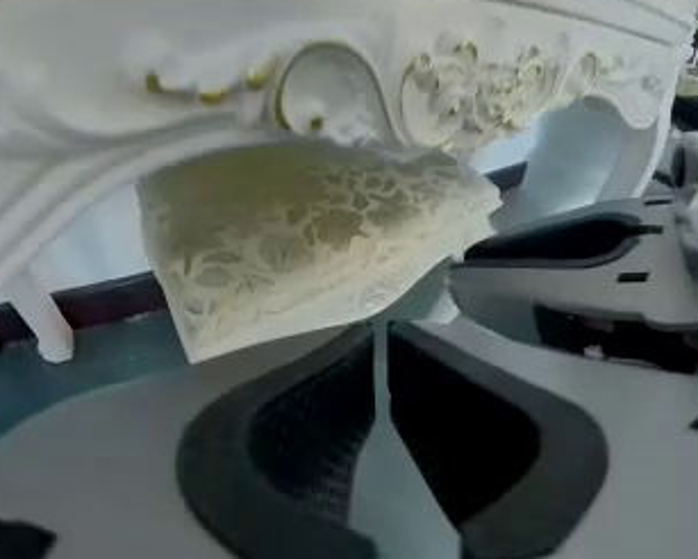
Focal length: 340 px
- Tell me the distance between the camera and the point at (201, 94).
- approx. 0.085 meters
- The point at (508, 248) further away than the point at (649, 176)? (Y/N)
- N
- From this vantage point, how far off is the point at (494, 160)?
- approx. 0.950 meters
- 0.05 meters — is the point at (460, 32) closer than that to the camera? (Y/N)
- N
